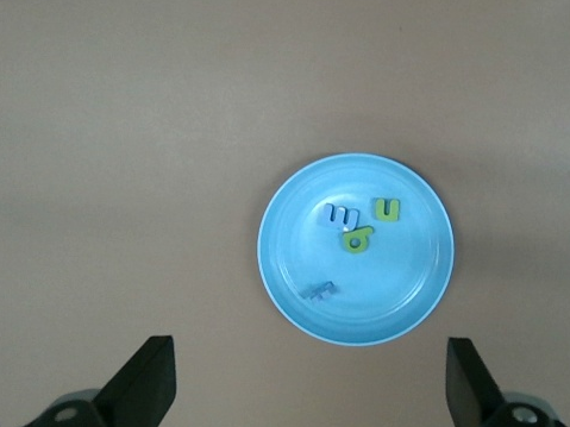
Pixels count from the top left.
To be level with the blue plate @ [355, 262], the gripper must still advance 0.323 m.
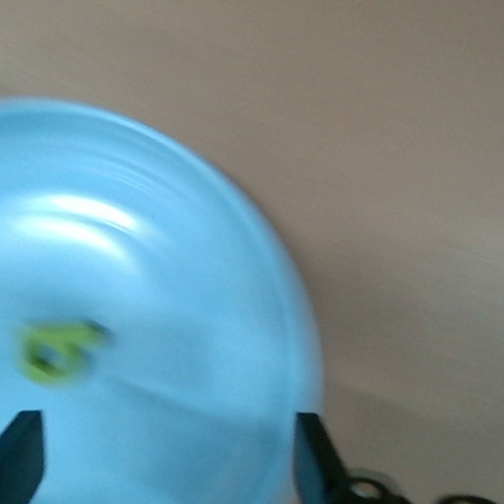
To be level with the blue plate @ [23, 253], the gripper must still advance 0.035 m.
